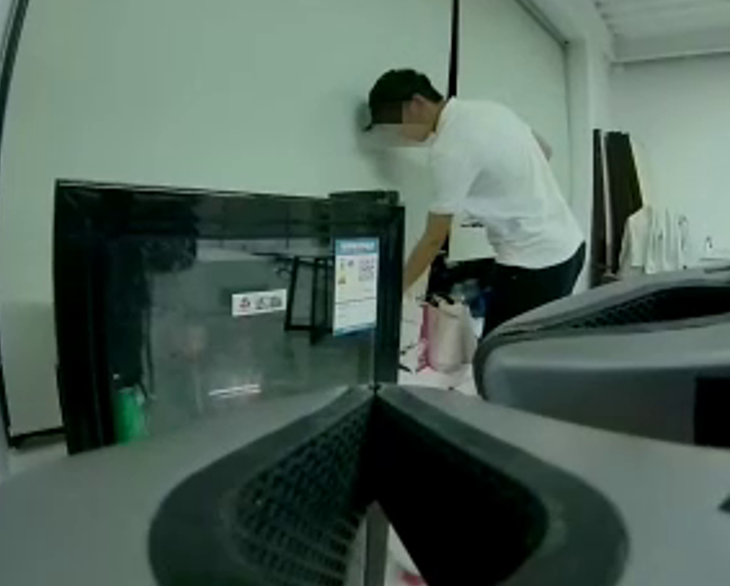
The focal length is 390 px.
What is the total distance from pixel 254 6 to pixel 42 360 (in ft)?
3.700

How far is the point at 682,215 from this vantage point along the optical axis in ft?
7.607

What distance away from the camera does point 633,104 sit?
315.4 cm

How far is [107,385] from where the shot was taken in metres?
0.348

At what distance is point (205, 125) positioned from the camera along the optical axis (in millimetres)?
953

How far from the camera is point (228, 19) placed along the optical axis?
35.53 inches

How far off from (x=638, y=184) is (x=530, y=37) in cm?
151.3

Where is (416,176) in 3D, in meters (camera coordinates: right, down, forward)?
(0.232, -0.512, 1.671)

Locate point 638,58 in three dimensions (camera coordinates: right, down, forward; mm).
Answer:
(2786, -2207, 2922)

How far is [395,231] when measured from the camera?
1.614ft

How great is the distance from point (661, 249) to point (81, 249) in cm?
320.5

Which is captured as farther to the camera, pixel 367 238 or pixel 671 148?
pixel 671 148

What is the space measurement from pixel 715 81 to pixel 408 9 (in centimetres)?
342.9

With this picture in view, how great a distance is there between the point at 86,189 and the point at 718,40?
15.177 ft

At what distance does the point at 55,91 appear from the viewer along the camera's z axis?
2.180 feet

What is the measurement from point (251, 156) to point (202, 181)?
0.569ft

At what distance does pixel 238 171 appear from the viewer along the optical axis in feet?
3.516

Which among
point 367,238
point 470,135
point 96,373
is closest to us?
point 96,373

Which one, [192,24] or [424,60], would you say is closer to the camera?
[192,24]

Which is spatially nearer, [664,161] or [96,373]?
[96,373]

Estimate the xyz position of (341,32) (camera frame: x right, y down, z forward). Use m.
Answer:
(-0.090, -0.932, 1.196)

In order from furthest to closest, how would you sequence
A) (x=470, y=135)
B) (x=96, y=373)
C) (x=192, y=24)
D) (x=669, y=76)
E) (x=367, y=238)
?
(x=669, y=76), (x=470, y=135), (x=192, y=24), (x=367, y=238), (x=96, y=373)

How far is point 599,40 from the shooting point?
280.1cm
